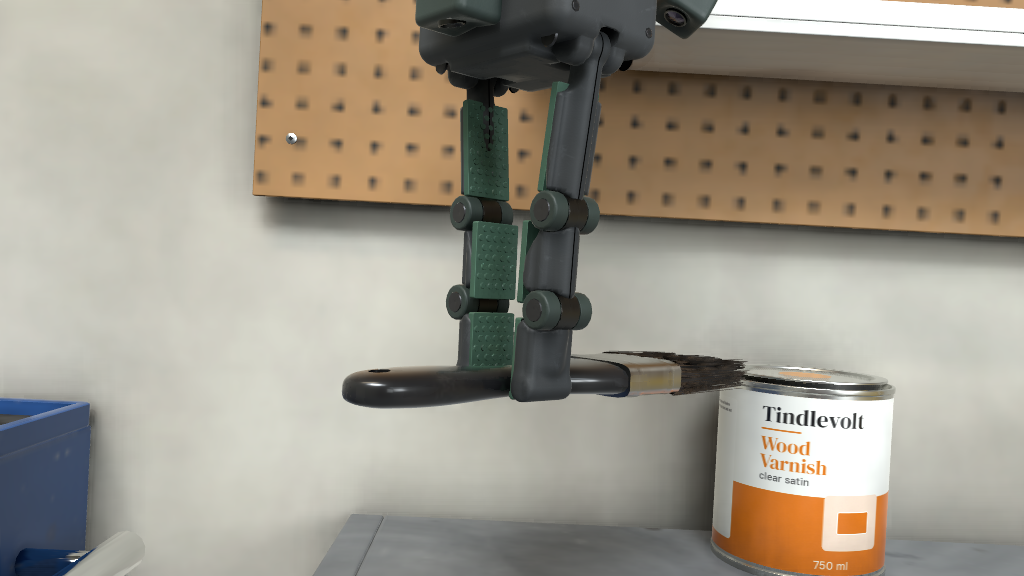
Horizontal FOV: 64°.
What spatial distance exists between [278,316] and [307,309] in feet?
0.070

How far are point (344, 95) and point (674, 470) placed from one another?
1.155 feet

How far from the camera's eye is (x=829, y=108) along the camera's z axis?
1.850ft

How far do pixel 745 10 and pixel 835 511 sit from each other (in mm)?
296

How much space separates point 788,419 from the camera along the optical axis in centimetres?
48.7

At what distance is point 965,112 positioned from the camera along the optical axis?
566mm

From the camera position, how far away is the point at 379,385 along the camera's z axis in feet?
0.975

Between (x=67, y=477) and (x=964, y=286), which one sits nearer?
(x=67, y=477)

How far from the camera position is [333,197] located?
559 mm

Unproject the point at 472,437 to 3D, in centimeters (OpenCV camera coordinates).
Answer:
(-2.8, 10.7, 58.6)

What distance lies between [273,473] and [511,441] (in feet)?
0.563

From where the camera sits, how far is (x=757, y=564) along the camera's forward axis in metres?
0.496

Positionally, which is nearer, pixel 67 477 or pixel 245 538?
pixel 67 477

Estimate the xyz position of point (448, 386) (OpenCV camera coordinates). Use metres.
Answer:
(-0.024, 0.038, 0.312)

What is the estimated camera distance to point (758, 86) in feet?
1.847

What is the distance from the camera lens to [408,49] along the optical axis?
1.833 ft

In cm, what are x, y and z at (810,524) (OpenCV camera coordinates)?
(17.6, 14.0, 48.2)

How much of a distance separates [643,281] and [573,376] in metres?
0.244

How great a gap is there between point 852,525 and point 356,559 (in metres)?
0.295

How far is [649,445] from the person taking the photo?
0.588 meters
